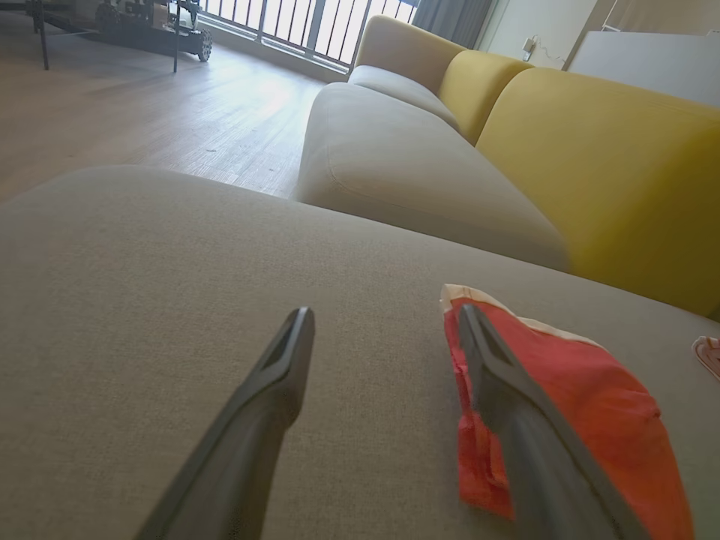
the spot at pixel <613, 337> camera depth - 0.37 metres.
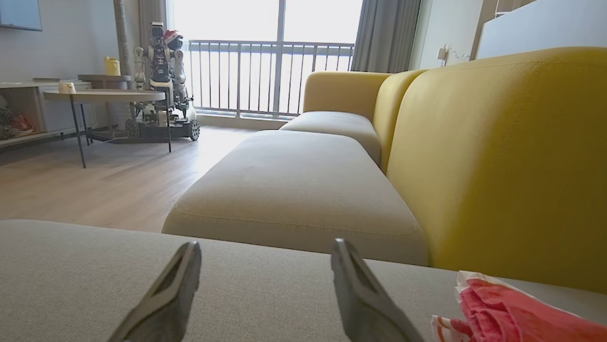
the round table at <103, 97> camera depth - 1.82 metres.
